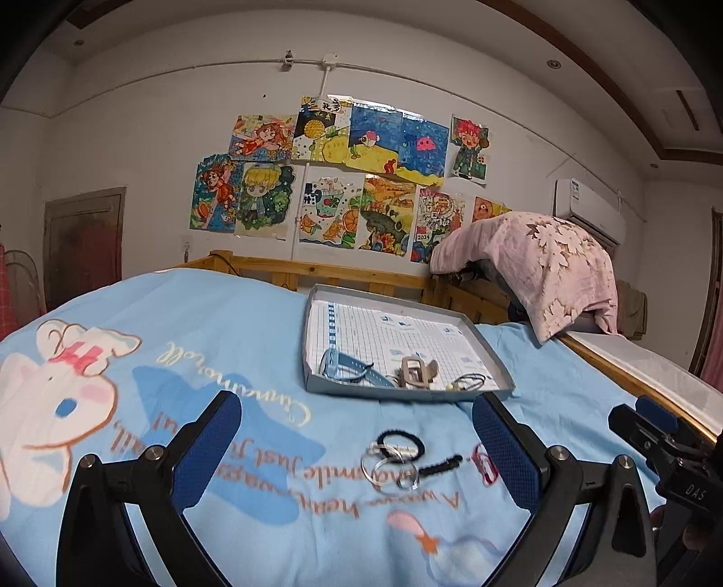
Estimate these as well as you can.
The spot at pixel (282, 232) is how far from the camera? 48.0 inches.
Which one is closer to the lens, the spot at pixel (487, 374) or the spot at pixel (449, 224), in this image? The spot at pixel (487, 374) is nearer the lens.
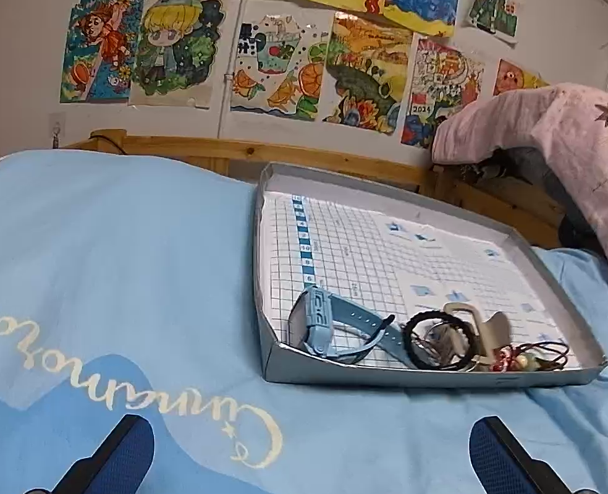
The spot at pixel (186, 146) is how far from the camera? 42.3 inches.
Which one is closer to the lens, the spot at pixel (443, 141) or the spot at pixel (16, 219), in this image? The spot at pixel (16, 219) is nearer the lens.
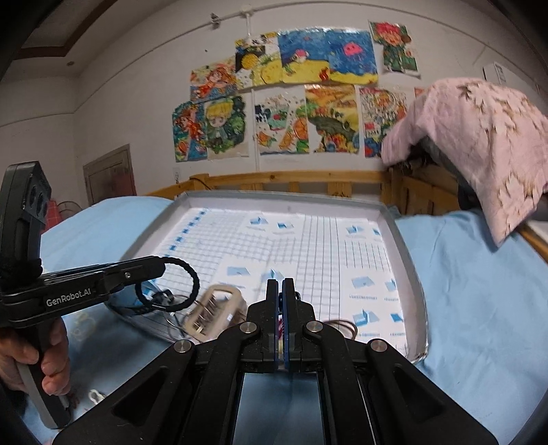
The spot at pixel (350, 295) is how far from the camera? 8.2 inches.
Which one is closer to the lens, the spot at pixel (256, 287) or the spot at pixel (378, 198), in this image? The spot at pixel (256, 287) is nearer the lens.
